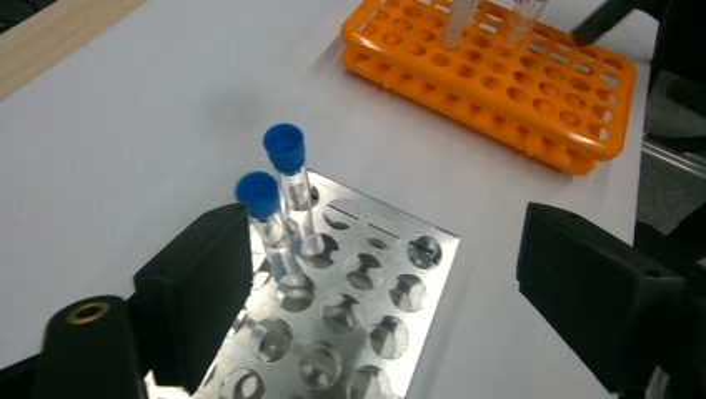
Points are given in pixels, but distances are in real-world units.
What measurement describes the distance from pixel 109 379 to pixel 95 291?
226 mm

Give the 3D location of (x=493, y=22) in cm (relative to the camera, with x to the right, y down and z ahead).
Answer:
(12.8, -16.2, 32.8)

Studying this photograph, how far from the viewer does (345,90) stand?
0.333 meters

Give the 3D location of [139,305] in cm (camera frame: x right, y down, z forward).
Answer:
(-3.8, 1.9, 6.4)

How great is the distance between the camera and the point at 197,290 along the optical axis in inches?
2.72

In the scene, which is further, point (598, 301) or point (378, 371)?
point (378, 371)

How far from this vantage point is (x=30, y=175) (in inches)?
10.29

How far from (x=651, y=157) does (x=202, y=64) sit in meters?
1.454

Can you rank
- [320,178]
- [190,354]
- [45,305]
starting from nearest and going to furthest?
[190,354]
[320,178]
[45,305]

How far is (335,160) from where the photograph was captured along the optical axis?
296mm

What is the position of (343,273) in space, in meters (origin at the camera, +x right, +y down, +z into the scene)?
(-0.005, 0.036, 0.175)

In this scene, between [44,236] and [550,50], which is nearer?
[44,236]

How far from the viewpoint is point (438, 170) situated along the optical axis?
0.302 m

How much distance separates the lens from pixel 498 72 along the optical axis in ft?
1.018

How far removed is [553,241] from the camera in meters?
0.083

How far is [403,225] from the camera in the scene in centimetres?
19.2

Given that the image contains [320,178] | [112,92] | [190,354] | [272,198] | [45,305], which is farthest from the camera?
[112,92]

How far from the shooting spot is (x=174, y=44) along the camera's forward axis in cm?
33.9

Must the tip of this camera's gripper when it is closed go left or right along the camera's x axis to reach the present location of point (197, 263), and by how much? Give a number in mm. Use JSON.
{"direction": "left", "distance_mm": 39}

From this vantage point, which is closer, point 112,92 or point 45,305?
point 45,305

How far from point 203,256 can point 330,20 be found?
36.6 centimetres

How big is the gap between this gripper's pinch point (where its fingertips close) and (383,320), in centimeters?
7.2

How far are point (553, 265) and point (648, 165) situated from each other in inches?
57.64

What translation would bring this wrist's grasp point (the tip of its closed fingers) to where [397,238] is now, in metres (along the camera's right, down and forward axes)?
(0.013, 0.013, 0.074)

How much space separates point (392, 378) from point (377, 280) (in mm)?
43

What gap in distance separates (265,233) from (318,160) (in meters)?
0.140

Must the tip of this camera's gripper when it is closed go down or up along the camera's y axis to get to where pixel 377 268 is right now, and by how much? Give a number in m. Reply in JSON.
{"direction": "down", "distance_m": 0.026}
